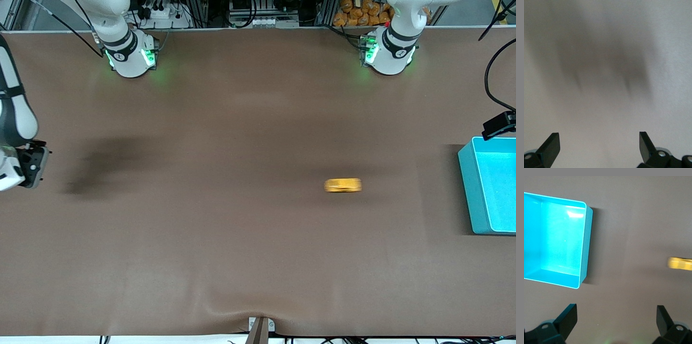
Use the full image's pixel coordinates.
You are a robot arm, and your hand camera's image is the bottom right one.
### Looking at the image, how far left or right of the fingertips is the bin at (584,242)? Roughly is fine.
left 15 centimeters

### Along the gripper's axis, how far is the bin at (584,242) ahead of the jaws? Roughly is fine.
35 centimeters

